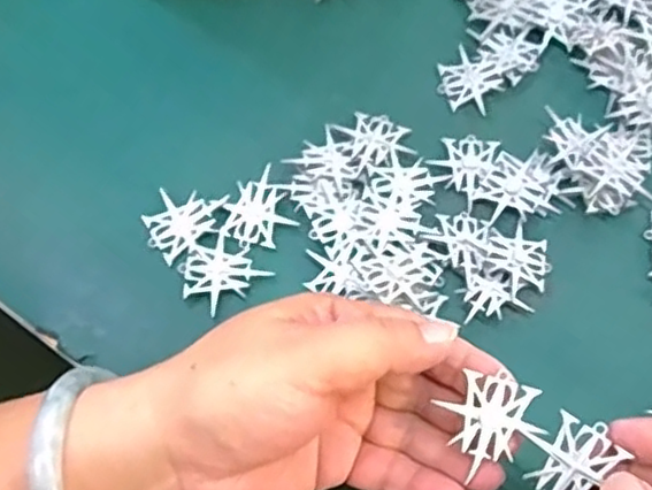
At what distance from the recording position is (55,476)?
0.772 ft

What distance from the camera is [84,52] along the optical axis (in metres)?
0.41

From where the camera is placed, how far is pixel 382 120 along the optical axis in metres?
0.39

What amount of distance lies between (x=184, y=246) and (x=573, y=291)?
0.18m

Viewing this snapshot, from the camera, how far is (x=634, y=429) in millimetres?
251

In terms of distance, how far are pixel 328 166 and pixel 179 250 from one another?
0.263 feet

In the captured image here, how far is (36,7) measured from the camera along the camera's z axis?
1.411 feet

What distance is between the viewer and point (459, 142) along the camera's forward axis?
386 millimetres

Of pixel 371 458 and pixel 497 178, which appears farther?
pixel 497 178

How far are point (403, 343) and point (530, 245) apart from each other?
0.440 feet

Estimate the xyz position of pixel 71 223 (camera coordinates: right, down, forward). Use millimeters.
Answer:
(-118, -8, 371)

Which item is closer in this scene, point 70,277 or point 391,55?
point 70,277

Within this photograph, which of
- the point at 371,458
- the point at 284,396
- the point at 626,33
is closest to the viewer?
the point at 284,396

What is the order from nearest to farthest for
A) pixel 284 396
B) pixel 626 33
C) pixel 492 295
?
pixel 284 396
pixel 492 295
pixel 626 33

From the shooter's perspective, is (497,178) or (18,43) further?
(18,43)

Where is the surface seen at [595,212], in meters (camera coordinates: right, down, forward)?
(0.127, -0.014, 0.361)

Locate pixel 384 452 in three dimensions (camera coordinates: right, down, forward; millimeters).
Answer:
(22, 78, 277)

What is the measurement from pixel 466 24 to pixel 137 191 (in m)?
0.19

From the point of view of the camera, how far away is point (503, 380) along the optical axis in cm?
26.3

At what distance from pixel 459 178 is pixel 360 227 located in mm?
56

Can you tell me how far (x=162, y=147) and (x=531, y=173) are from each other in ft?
0.58

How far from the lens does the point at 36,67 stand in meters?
0.41

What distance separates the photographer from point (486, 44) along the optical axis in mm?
408
